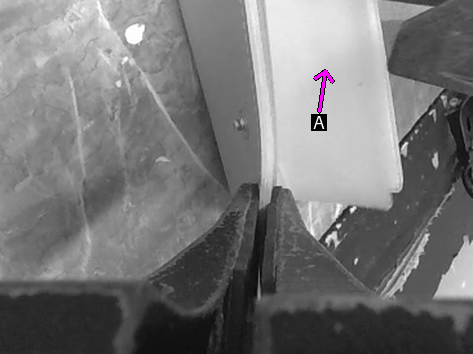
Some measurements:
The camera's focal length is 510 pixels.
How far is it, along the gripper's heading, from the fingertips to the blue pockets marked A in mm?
22 millimeters
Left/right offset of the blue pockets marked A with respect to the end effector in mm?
Right by 8 millimeters
